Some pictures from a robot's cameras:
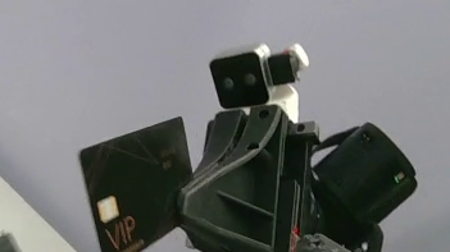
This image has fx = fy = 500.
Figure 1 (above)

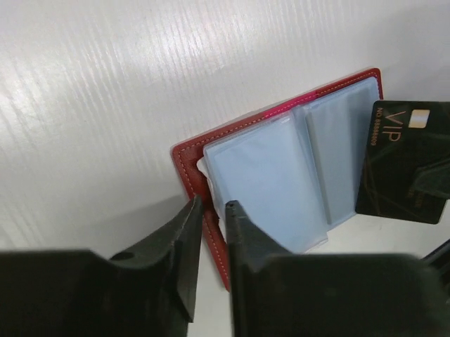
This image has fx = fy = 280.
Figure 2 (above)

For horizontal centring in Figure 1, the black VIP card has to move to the right.
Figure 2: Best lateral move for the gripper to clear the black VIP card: left.
